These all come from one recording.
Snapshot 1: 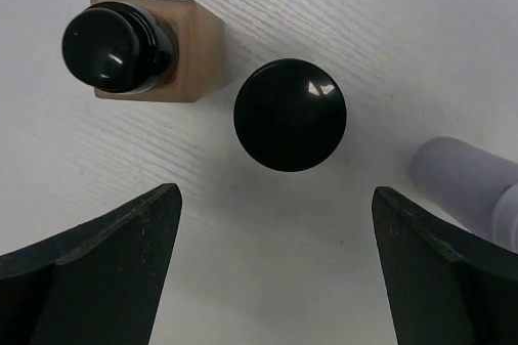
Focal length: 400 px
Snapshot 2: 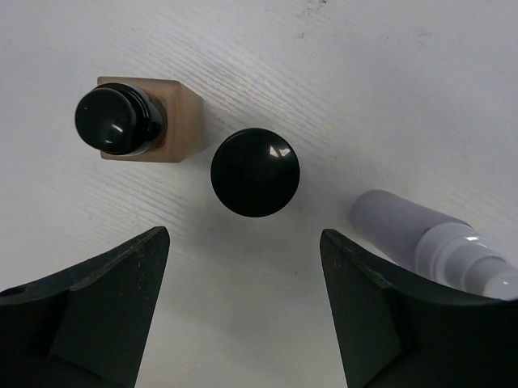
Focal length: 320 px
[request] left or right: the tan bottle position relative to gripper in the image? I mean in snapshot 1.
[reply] Left
